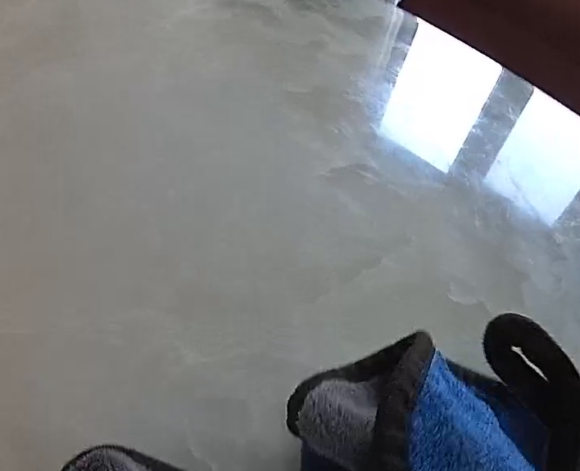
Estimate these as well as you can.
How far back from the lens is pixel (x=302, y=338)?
203 millimeters
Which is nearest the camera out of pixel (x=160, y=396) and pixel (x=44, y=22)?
Pixel (x=160, y=396)
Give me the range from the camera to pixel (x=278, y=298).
213 millimeters
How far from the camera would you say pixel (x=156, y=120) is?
271 millimeters
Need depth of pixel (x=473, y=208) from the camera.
269 millimeters
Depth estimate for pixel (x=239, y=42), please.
332 millimeters
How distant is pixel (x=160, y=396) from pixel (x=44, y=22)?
247 millimeters
